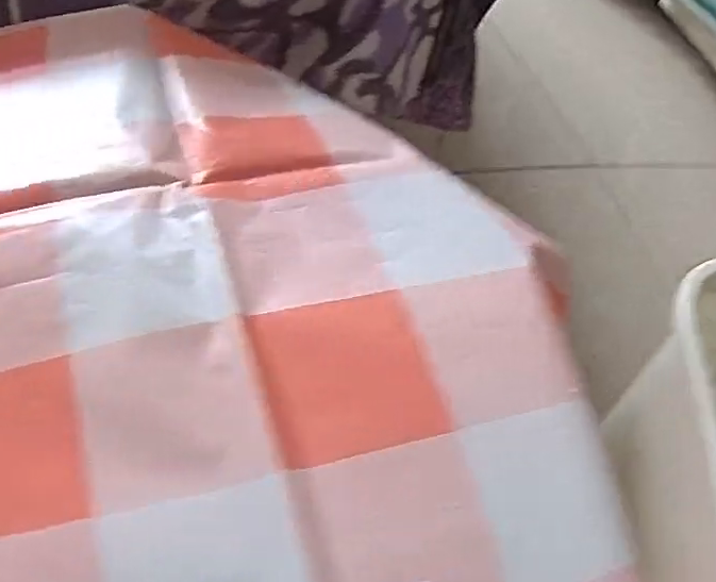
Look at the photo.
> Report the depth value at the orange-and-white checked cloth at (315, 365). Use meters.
0.20 m, roughly.
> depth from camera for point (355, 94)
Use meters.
Maybe 0.39 m.
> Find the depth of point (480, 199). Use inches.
Depth: 11 in.
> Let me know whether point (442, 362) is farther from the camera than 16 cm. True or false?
True.
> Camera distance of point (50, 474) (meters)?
Roughly 0.17 m.
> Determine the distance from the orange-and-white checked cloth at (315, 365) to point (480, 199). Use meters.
~0.11 m
